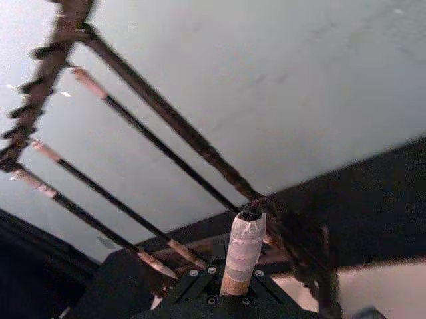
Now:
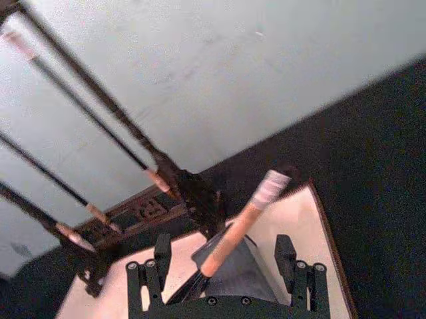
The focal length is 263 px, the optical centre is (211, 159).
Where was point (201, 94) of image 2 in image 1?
[300, 99]
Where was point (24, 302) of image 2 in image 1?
[113, 299]
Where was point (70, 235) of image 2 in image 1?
[152, 263]
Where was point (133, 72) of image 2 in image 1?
[215, 77]
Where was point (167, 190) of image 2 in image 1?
[268, 240]
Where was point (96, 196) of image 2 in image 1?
[172, 204]
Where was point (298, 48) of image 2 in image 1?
out of view
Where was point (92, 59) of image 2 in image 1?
[167, 65]
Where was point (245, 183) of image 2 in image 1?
[361, 216]
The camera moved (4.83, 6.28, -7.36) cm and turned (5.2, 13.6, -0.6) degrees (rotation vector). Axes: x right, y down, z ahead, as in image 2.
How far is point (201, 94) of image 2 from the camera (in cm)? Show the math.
Match in image 1: (300, 99)
Lens distortion: small
Without the rotation = (300, 99) rotated by (-5.2, -13.6, 0.6) degrees = (234, 127)
Shift in x = 234 - 201 = 33 px
Pixels from centre = 234 - 211 = 23 px
Depth = (focal length * move right - pixels from centre * move ahead) / shift = (263 * 4.83 - 23 * (-7.36)) / 33 = (1270.29 - (-169.28)) / 33 = 1439.57 / 33 = 43.6 cm
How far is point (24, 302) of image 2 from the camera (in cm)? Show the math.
Match in image 1: (113, 299)
Lens distortion: small
Without the rotation = (113, 299) rotated by (-5.2, -13.6, 0.6) degrees = (22, 352)
Shift in y = 352 - 302 = 50 px
Pixels from centre = 352 - 159 = 193 px
Depth = (focal length * move down - pixels from centre * move ahead) / shift = (263 * 6.28 - 193 * (-7.36)) / 50 = (1651.64 - (-1420.48)) / 50 = 3072.12 / 50 = 61.4 cm
